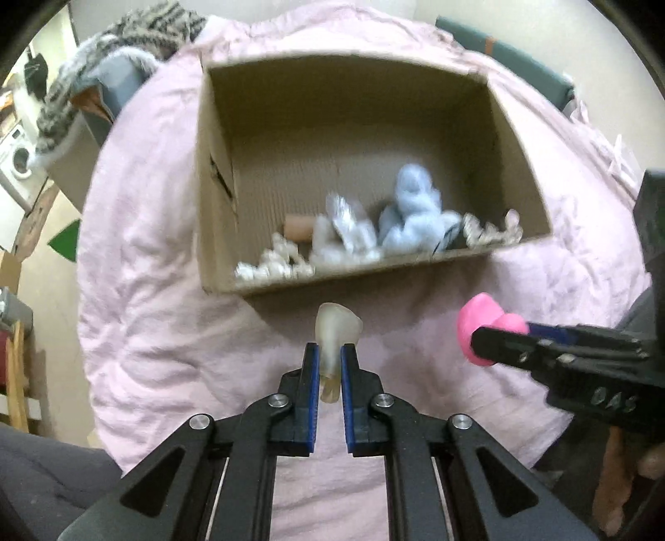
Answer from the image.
Looking through the camera, the light blue fluffy cloth at (x=412, y=217) is about 19.1 cm away.
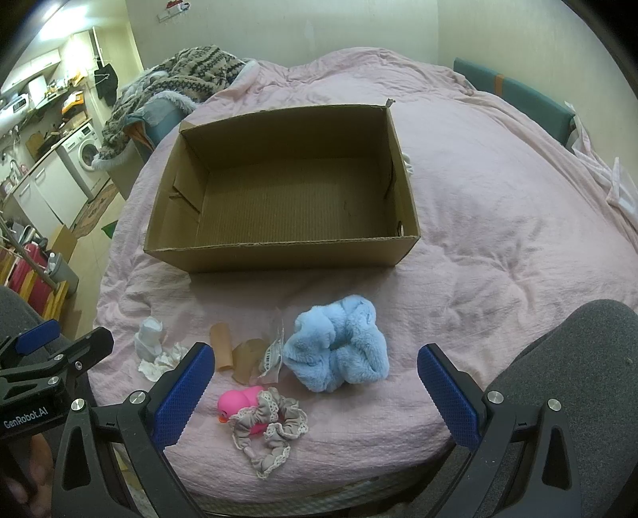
Looking through the camera, the brown scrap at (x=249, y=356) is about 22.6 cm away.
